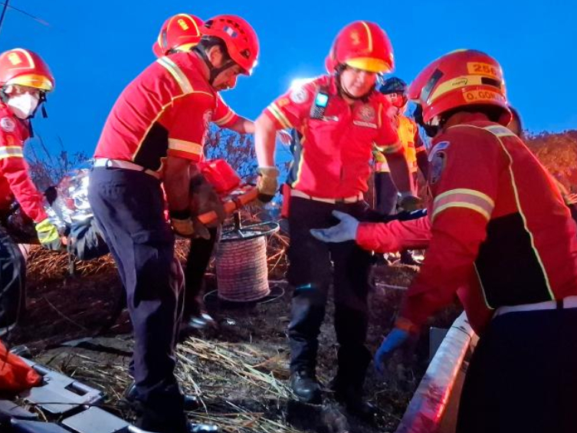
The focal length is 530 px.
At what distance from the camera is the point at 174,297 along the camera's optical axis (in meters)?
3.31

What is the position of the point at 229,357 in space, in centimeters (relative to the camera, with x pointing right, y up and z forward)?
(-53, -129, 491)

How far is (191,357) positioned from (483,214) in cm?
354

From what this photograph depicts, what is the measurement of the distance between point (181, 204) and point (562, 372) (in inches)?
108

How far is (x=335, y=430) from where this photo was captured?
148 inches

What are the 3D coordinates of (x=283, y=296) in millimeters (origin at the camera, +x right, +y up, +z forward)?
(-58, -1087, 7188)

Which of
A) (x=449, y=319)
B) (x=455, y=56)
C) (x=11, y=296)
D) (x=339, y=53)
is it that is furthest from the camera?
(x=449, y=319)

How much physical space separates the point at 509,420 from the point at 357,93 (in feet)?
9.32

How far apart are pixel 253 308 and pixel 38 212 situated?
2645 mm

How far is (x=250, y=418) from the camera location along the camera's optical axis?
374cm

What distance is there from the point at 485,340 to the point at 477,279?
0.26 m

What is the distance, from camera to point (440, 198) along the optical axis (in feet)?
6.82

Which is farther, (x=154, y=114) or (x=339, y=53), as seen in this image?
(x=339, y=53)

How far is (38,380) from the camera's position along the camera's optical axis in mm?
3584

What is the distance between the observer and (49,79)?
5.90 meters

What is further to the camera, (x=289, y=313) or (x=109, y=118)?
(x=289, y=313)

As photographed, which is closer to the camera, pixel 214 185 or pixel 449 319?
pixel 214 185

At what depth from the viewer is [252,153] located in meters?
12.6

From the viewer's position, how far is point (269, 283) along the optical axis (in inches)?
300

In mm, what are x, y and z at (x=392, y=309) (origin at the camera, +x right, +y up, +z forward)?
(1405, -1245, 6971)

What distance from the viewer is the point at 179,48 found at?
14.2 ft

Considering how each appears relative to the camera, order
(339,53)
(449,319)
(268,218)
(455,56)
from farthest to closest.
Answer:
1. (268,218)
2. (449,319)
3. (339,53)
4. (455,56)

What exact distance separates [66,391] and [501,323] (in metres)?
2.75
